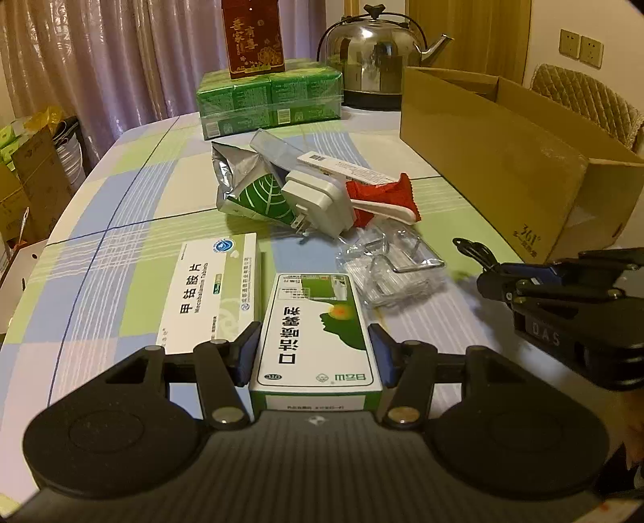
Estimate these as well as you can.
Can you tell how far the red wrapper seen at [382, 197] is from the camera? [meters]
0.259
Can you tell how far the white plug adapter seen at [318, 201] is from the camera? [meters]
0.253
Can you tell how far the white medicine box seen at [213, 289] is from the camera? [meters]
0.215
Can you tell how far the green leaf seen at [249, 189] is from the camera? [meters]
0.280
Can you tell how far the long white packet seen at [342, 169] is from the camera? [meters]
0.314
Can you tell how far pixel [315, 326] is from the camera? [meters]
0.141
